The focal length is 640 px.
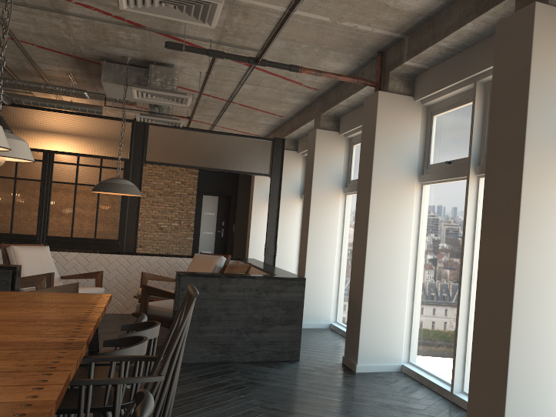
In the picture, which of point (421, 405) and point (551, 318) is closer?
point (551, 318)

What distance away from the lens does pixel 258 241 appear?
47.2 feet

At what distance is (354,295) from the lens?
20.8ft

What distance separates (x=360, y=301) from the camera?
612 centimetres

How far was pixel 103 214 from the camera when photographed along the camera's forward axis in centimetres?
1146

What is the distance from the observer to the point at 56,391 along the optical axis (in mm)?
2080

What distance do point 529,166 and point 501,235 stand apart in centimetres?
44

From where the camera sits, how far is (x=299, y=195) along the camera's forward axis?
11.7 metres

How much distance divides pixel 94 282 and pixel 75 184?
7.53 feet

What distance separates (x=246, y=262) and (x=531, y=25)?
6269 millimetres

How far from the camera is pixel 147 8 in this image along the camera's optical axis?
4857 mm

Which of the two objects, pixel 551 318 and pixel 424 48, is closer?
pixel 551 318

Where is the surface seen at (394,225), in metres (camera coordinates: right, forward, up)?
(1.08, 6.13, -0.15)

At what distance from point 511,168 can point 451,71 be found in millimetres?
2119

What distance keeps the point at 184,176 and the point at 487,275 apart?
12166 millimetres

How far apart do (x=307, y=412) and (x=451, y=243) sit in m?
1.88

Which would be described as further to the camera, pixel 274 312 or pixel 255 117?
pixel 255 117

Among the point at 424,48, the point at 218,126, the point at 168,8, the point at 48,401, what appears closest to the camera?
the point at 48,401

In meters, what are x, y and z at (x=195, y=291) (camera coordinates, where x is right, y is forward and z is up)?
(-0.30, 2.67, -0.32)

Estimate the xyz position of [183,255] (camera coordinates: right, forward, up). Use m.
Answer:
(-1.24, 9.84, -0.67)

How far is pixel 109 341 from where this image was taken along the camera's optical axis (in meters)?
3.47

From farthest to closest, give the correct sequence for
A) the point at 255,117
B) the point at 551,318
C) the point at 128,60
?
1. the point at 255,117
2. the point at 128,60
3. the point at 551,318

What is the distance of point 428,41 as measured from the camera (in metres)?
5.23
